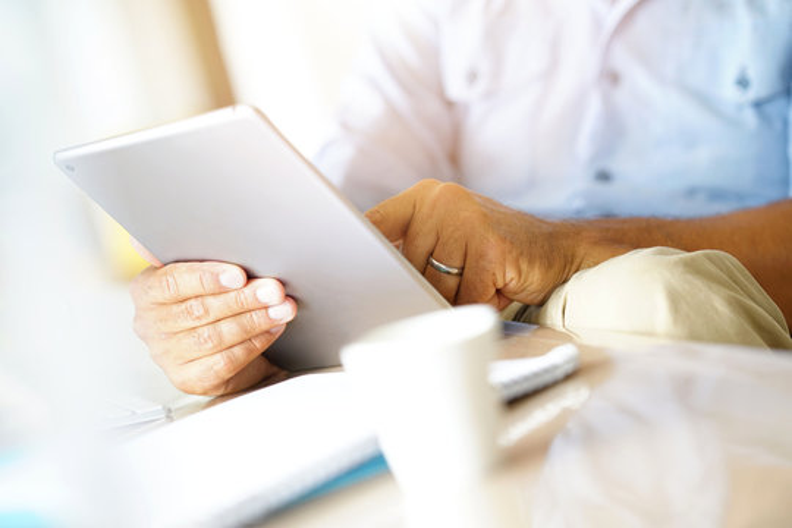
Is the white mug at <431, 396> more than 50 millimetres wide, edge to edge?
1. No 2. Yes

2.

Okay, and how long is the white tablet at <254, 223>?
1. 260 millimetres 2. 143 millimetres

1.

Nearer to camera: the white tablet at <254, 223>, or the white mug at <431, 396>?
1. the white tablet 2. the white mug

2.

